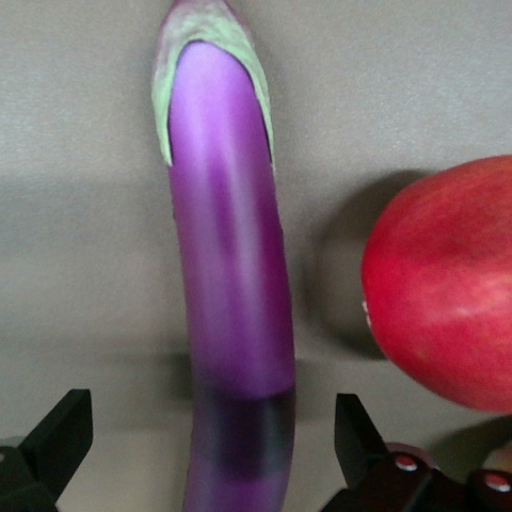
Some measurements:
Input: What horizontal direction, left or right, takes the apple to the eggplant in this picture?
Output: left
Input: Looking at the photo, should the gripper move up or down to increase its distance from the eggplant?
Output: down
